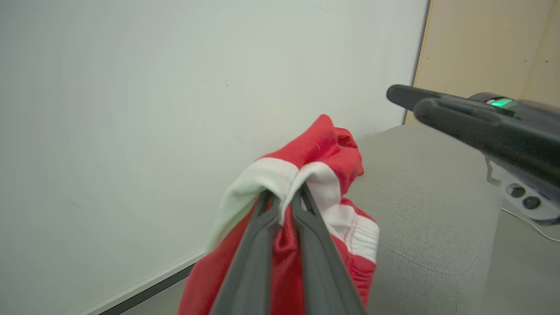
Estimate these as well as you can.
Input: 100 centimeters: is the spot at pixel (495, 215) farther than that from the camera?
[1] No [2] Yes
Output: 1
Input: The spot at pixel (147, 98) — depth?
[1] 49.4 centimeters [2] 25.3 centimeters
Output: 1
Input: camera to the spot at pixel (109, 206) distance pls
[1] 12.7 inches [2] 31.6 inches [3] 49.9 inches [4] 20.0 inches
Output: 4
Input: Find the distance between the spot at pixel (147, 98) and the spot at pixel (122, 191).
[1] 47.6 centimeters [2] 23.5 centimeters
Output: 2
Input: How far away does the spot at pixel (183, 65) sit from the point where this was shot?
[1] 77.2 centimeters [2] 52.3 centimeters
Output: 2
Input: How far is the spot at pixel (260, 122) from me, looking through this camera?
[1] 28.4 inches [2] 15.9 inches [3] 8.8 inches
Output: 1
